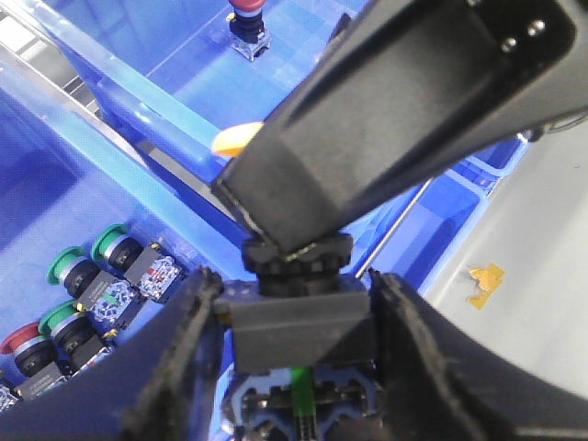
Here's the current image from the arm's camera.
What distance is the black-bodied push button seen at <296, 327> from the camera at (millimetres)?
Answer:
About 102 millimetres from the camera.
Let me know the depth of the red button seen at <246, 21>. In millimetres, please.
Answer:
Around 471 millimetres.
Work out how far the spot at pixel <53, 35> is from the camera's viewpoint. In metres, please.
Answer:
Around 0.320 metres.
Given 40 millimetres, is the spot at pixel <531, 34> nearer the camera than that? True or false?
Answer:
False
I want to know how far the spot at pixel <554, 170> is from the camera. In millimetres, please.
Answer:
Roughly 1240 millimetres from the viewpoint.
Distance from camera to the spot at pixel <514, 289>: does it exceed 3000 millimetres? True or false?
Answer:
False
